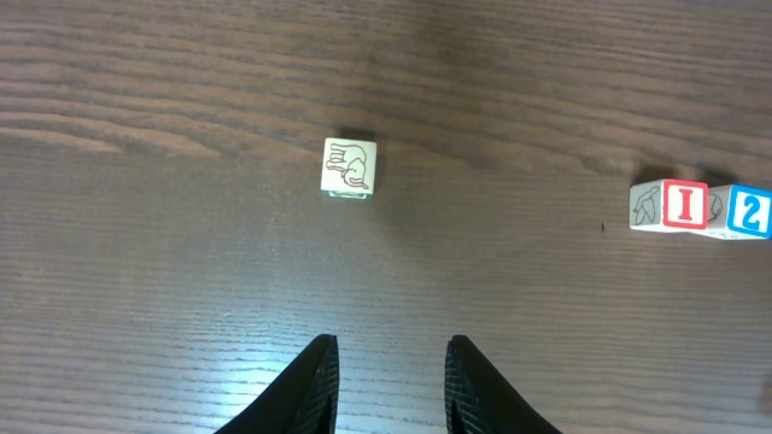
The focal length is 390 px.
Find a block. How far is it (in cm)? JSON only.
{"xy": [350, 154], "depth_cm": 22.5}
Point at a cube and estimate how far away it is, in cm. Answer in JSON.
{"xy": [738, 203], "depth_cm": 23.8}
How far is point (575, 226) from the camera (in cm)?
26.3
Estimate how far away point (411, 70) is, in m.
0.263
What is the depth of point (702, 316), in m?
0.265
